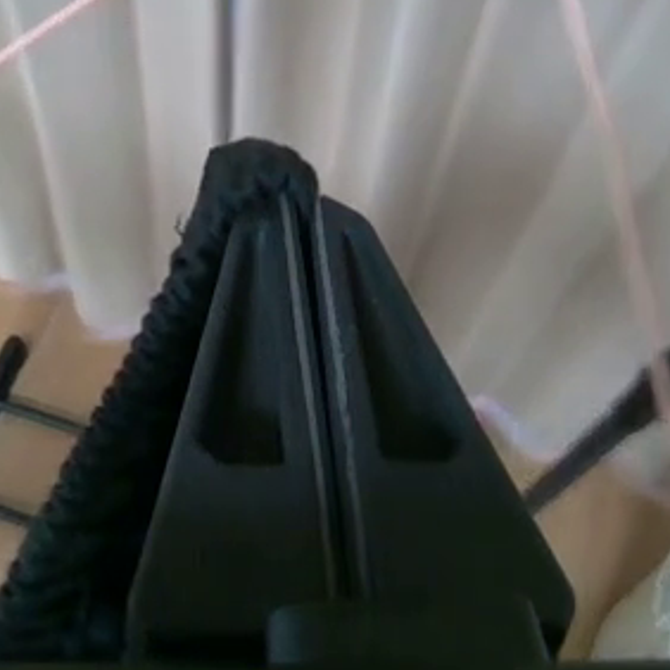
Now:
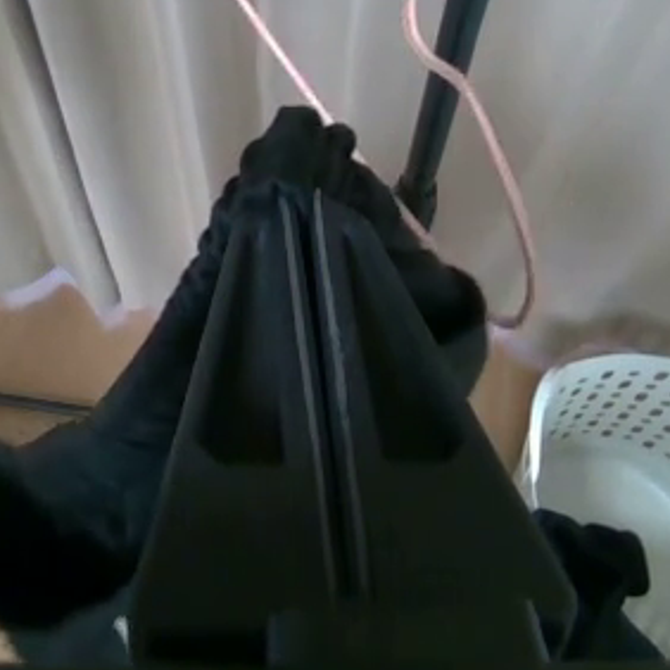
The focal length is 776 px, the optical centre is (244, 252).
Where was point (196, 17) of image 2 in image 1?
[403, 107]
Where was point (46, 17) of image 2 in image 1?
[242, 83]
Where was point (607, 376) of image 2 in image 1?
out of view
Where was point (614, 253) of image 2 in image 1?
out of view
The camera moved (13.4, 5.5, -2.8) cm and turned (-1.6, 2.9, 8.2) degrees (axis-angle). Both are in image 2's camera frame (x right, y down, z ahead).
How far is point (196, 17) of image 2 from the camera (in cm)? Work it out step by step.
Match in image 1: (403, 107)
Lens distortion: small
Corrected for the turn = (403, 107) rotated by (1.6, -2.9, -8.2) degrees = (340, 67)
Shift in x = 340 - 196 = 144 px
Pixels from centre = 340 - 244 = 96 px
Depth = (focal length · move right - pixels from centre · move ahead) / shift = (776 · 13.4 - 96 · (-2.8)) / 144 = (10398.4 - (-268.8)) / 144 = 10667.2 / 144 = 74.1 cm
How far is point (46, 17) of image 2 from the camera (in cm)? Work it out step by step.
Match in image 1: (242, 83)
Lens distortion: small
Corrected for the turn = (242, 83) rotated by (1.6, -2.9, -8.2) degrees = (177, 65)
Shift in x = 177 - 46 = 131 px
Pixels from centre = 177 - 244 = -67 px
Depth = (focal length · move right - pixels from centre · move ahead) / shift = (776 · 13.4 - (-67) · (-2.8)) / 131 = (10398.4 - 187.6) / 131 = 10210.8 / 131 = 77.9 cm
